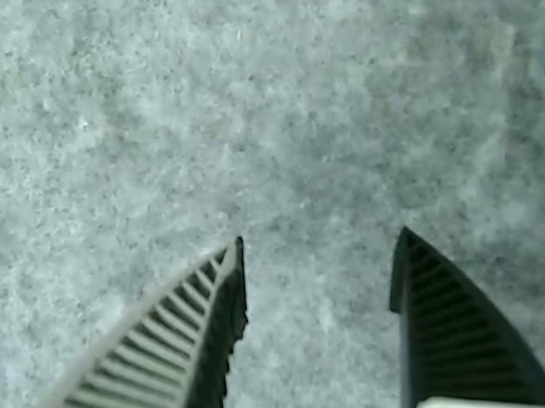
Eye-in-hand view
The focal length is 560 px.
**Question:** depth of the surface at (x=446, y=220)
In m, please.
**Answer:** 0.130 meters

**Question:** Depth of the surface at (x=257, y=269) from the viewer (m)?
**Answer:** 0.146 meters

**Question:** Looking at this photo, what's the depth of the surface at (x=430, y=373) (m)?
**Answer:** 0.085 meters

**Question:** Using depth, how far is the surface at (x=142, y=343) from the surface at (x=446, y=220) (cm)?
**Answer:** 7.3 centimeters

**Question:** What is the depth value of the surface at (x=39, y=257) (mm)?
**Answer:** 170 millimeters

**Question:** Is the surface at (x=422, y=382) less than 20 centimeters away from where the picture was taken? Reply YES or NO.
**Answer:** YES

